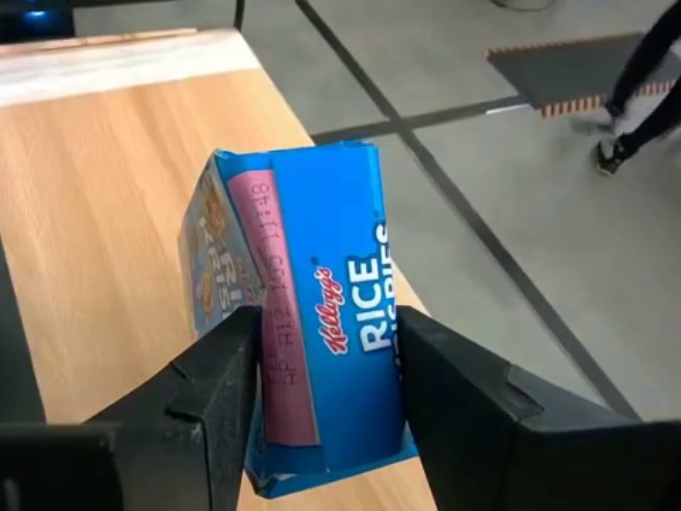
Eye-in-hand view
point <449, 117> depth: 2.0 metres
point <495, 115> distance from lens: 2.1 metres
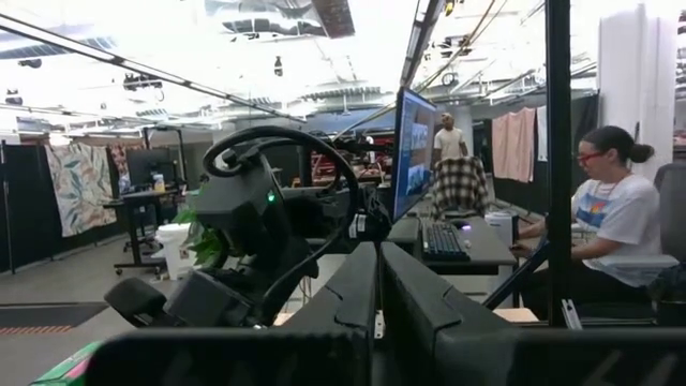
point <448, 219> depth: 1.7 metres
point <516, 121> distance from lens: 5.3 metres
